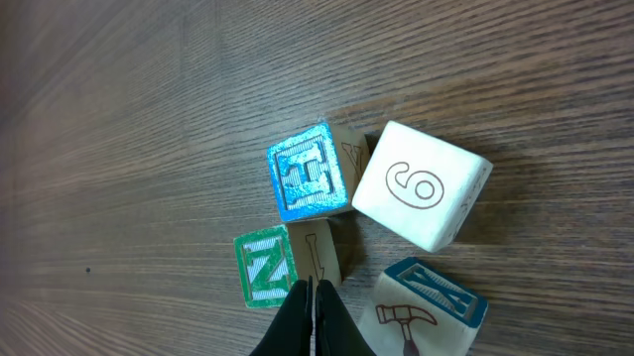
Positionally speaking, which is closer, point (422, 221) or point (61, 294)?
point (422, 221)

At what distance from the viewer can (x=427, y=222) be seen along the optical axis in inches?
3.61

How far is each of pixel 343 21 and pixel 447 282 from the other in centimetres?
11.6

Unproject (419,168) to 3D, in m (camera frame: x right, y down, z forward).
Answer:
(0.030, -0.003, 0.093)

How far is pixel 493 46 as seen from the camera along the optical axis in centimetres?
11.0

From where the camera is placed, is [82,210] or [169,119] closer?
[169,119]

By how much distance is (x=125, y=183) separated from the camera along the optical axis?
0.811ft

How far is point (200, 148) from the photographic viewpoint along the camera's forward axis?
0.20 metres

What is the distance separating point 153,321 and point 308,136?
0.19m

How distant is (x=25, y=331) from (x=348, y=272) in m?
0.44

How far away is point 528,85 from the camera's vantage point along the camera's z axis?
104 mm

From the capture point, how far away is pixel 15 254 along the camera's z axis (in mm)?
396

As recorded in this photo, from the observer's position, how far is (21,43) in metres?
0.41

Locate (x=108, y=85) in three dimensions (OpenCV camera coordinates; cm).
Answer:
(-17.8, -7.9, 26.9)

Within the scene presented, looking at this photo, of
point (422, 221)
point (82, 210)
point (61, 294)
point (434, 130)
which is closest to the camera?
point (422, 221)

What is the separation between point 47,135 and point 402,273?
413mm

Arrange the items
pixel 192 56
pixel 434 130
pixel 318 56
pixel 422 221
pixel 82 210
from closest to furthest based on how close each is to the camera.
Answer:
pixel 422 221 → pixel 434 130 → pixel 318 56 → pixel 192 56 → pixel 82 210

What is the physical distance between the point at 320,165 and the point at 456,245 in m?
0.06

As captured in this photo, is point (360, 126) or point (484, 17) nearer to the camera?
point (484, 17)

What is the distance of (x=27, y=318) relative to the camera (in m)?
0.36

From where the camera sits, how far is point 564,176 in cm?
9.9

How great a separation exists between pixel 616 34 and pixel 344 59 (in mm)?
90

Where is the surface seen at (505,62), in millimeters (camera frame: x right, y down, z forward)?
(64, -39, 108)
